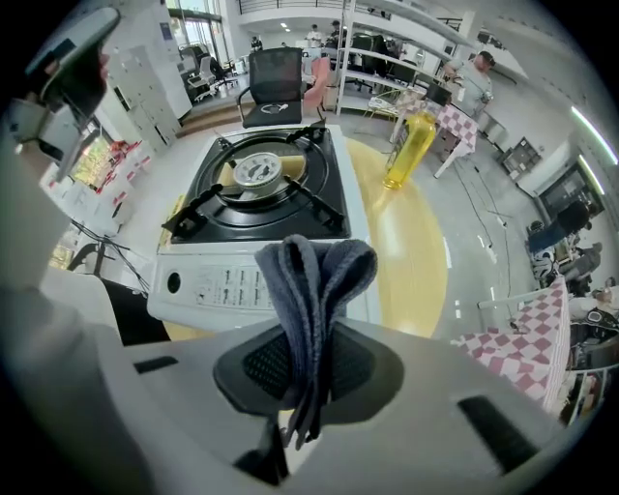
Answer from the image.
[request] Distance of the spot at pixel 189,166 from the lens in feet? Digits only.
[reply] 4.5
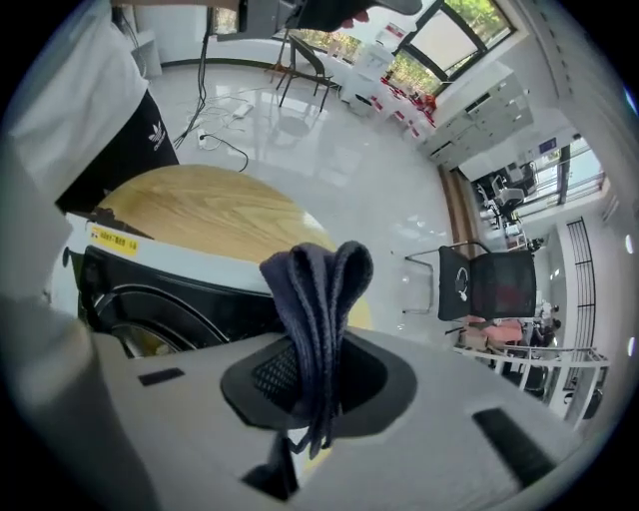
[request] Distance of the spot at pixel 363,145 from the lens in feet? Digits only.
[reply] 4.6
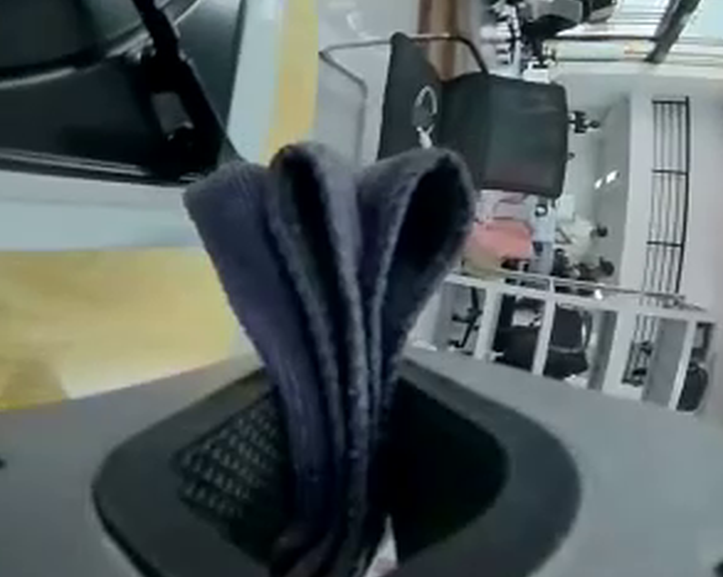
[request] Distance of the spot at pixel 541,366 from the lens in feet? Digits only.
[reply] 7.5
